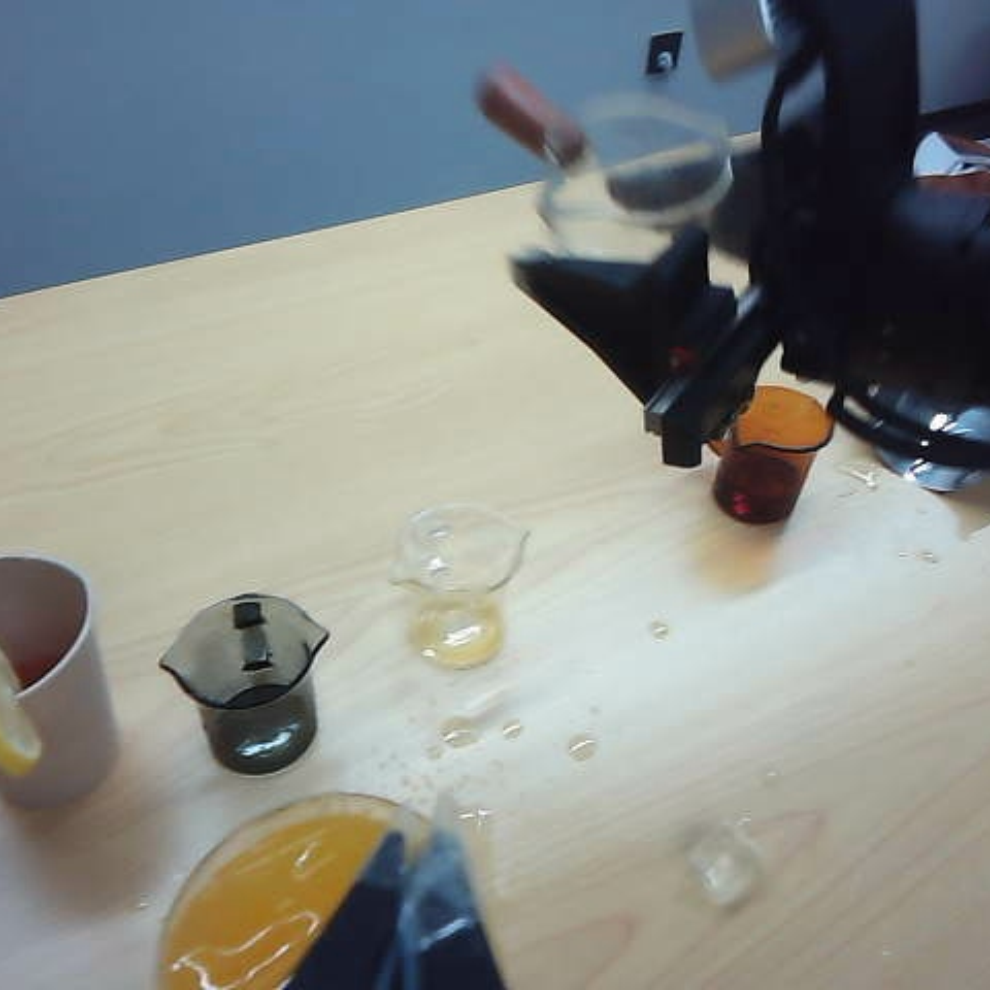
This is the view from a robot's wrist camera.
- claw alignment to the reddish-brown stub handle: 0.9 cm to the right / 4.0 cm up.
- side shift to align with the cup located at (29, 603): 19.3 cm to the left.
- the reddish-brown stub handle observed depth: 33.7 cm.
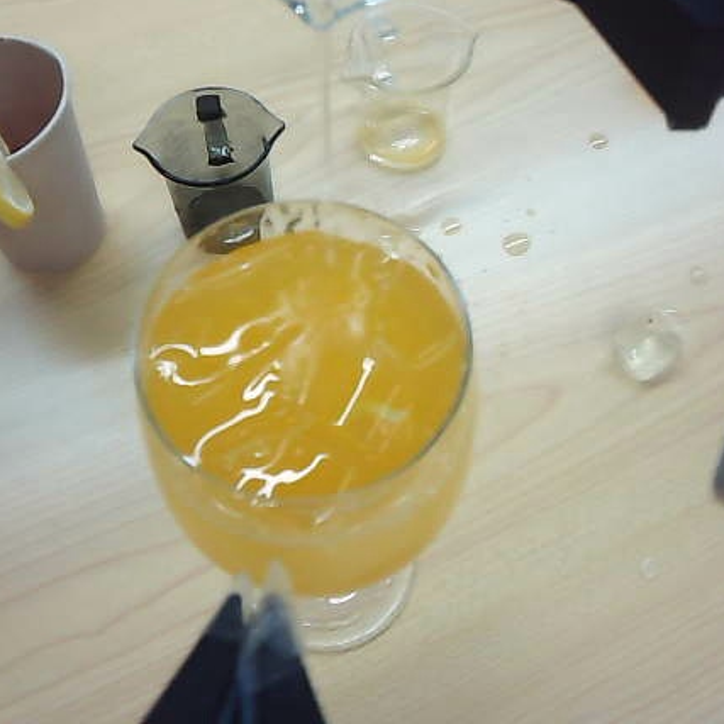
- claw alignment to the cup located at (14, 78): 13.4 cm to the left / 0.5 cm up.
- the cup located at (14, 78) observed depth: 35.0 cm.
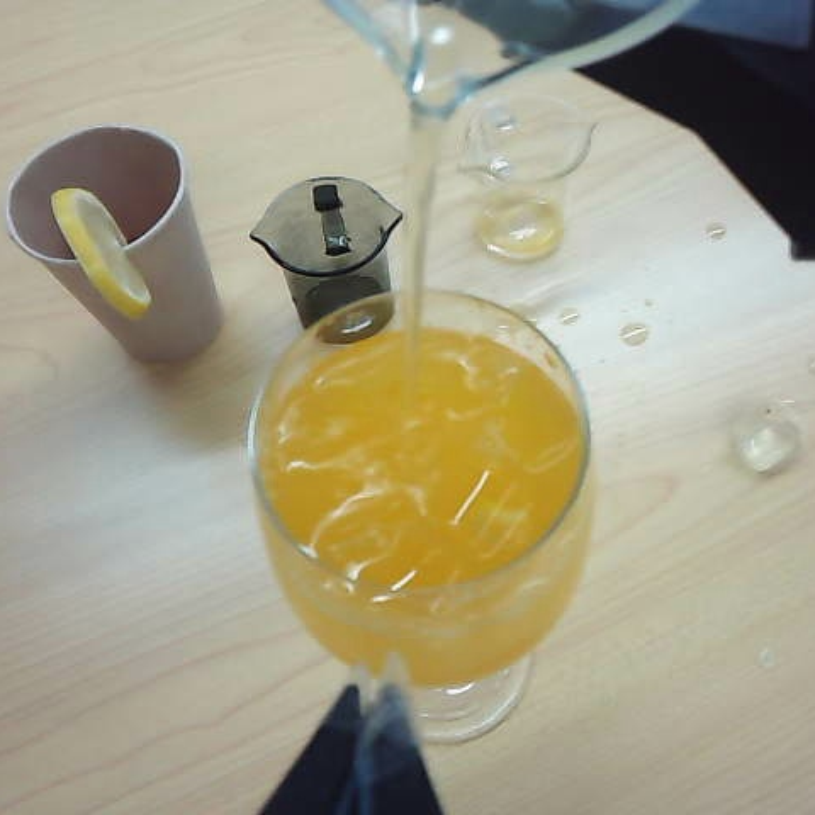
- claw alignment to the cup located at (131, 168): 13.4 cm to the left / 0.5 cm up.
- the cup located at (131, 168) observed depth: 35.0 cm.
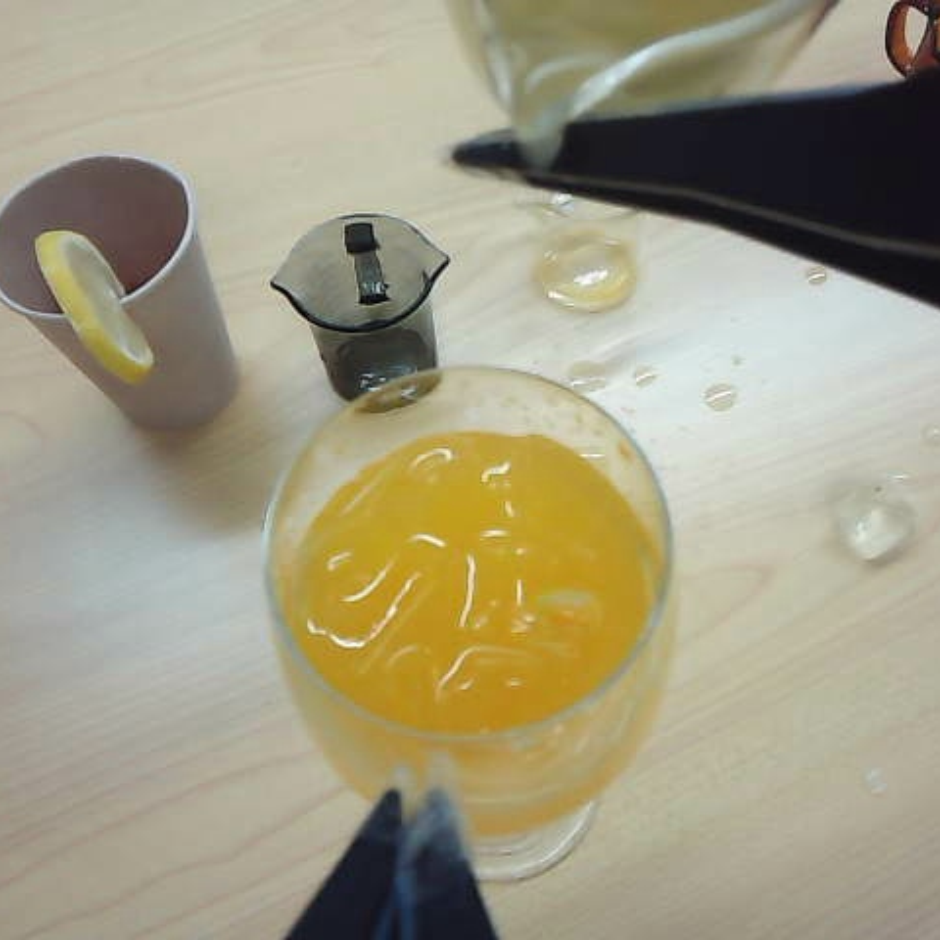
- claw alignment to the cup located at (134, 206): 13.3 cm to the left / 0.2 cm up.
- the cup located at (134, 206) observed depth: 34.5 cm.
